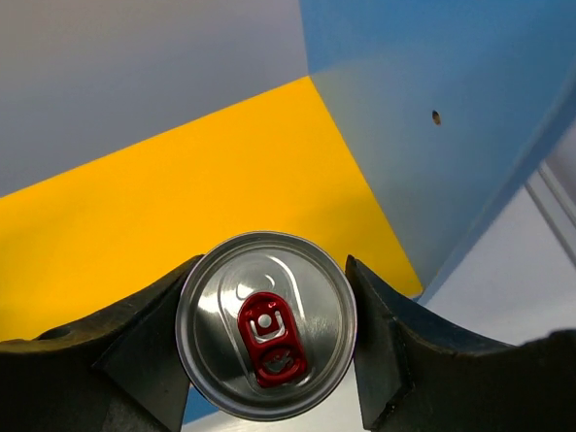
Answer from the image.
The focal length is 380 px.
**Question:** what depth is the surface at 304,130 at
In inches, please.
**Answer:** 11.9 in

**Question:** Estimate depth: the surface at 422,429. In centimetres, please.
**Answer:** 6.5 cm

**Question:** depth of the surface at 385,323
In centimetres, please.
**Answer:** 8.3 cm

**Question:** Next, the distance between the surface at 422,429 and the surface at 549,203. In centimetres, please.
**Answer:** 59.2 cm

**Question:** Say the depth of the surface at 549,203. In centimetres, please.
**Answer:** 53.9 cm

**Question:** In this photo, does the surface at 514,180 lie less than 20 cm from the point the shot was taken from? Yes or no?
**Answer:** yes

